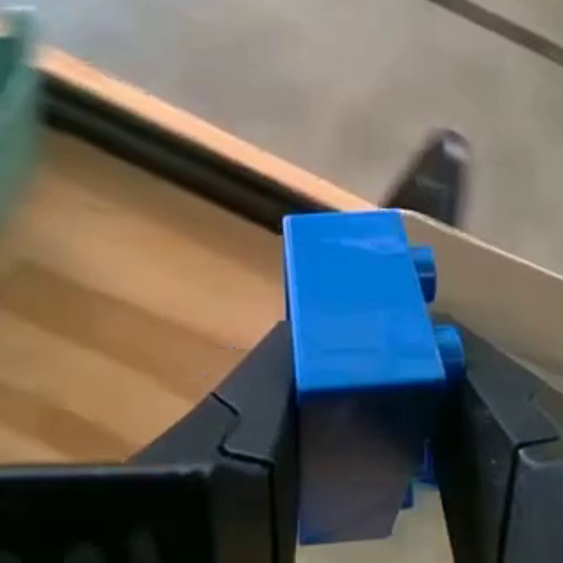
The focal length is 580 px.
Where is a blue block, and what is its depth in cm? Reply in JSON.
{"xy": [366, 346], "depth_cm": 8.2}
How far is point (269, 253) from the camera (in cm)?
31.4
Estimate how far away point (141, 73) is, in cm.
132.0
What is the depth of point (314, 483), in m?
0.094
